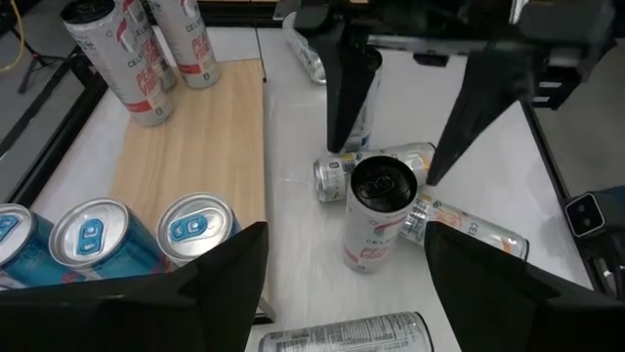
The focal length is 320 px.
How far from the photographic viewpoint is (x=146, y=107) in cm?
41.3

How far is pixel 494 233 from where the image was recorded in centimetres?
32.8

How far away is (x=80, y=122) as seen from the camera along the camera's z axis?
50.3cm

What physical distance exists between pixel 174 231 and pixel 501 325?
19.7cm

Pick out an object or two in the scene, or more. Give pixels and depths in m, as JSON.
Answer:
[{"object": "upright can", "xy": [378, 211], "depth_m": 0.243}]

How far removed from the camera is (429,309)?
0.347 m

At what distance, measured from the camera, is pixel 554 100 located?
726 millimetres

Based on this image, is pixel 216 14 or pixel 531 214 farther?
pixel 216 14

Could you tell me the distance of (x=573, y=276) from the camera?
0.364 meters

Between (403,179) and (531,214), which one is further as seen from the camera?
(531,214)

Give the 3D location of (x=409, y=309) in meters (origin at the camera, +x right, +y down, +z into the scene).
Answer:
(0.104, 0.144, 0.348)

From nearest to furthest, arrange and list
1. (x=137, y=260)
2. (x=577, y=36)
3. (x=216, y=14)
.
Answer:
1. (x=577, y=36)
2. (x=137, y=260)
3. (x=216, y=14)

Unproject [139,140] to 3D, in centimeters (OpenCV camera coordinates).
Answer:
(-24.2, -5.3, 43.1)

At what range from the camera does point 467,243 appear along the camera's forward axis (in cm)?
8.5

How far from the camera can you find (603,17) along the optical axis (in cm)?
13.0

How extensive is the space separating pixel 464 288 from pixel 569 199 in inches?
16.99

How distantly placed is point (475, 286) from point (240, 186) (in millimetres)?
337

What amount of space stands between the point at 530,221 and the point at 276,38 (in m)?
0.536
